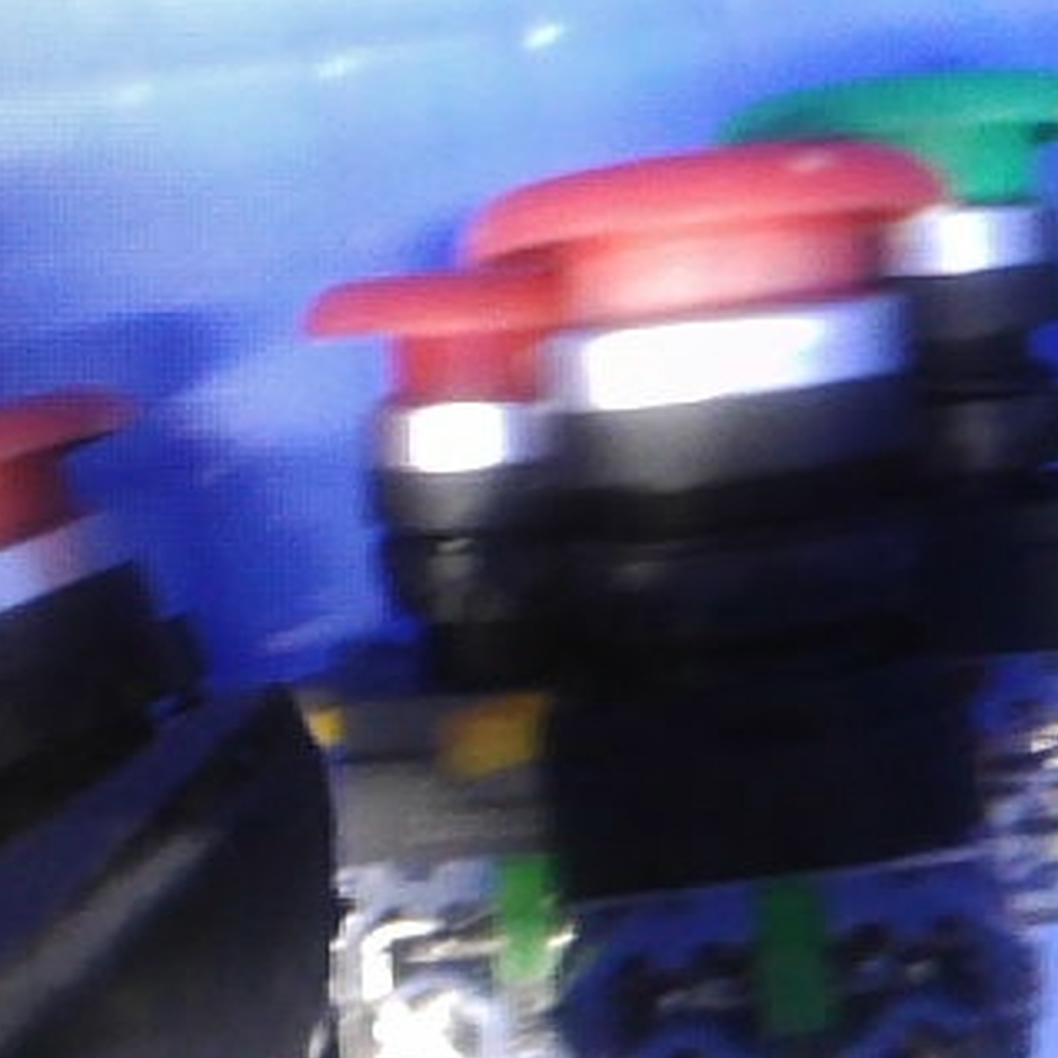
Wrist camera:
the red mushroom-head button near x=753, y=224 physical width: 1.2 centimetres
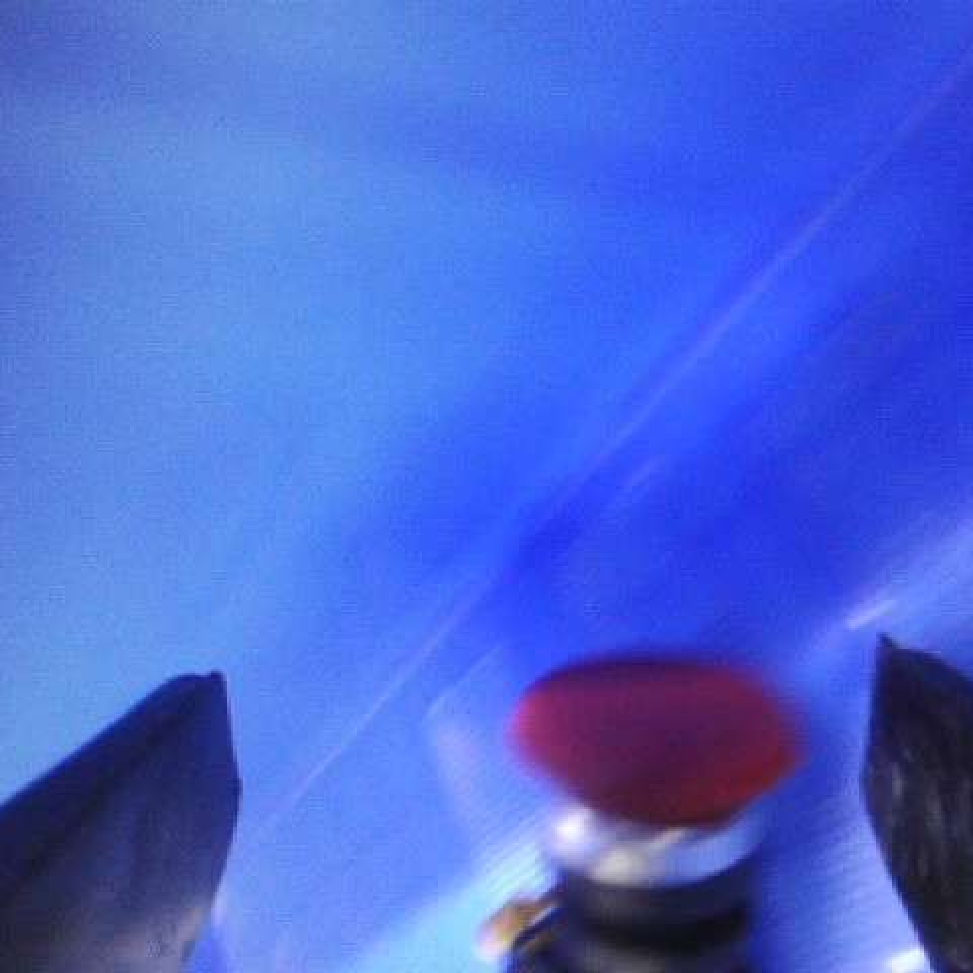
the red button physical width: 2.3 centimetres
